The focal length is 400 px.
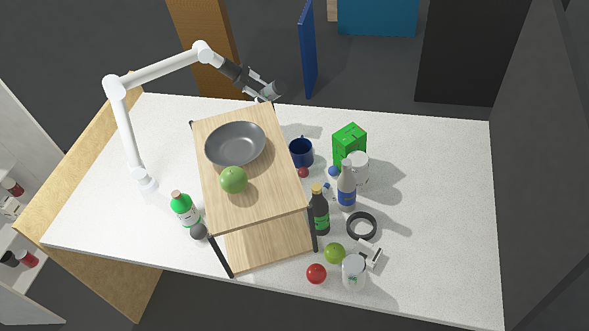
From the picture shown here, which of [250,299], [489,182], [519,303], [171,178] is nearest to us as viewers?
[519,303]

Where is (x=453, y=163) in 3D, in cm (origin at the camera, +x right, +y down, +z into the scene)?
(56.1, -0.6, 141.7)

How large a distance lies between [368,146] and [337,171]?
0.185m

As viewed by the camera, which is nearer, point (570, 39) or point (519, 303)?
point (570, 39)

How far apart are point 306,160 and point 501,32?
1628 millimetres

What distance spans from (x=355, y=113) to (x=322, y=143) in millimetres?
209

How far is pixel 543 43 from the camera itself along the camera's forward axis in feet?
3.354

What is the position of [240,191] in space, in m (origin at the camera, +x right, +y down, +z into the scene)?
(-0.146, 0.071, 1.092)

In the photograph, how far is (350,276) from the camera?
3.567 ft

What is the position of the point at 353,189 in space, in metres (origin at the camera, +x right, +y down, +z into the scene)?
(0.183, 0.075, 1.245)

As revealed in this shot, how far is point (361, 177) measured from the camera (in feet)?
4.304

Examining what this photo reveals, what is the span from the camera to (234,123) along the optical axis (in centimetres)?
124.7

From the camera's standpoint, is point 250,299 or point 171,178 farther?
point 250,299

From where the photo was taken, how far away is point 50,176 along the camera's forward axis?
143.3 cm

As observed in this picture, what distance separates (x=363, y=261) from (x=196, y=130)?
0.661 meters

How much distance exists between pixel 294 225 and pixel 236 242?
19.7cm

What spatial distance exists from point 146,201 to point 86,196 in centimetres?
24.9

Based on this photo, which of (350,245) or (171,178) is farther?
(171,178)

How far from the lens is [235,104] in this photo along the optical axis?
1.743 m

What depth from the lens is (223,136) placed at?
4.079ft

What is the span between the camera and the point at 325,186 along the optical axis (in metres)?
1.390

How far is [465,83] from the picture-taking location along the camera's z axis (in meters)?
2.636

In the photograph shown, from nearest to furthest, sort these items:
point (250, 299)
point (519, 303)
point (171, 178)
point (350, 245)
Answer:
point (519, 303)
point (350, 245)
point (171, 178)
point (250, 299)
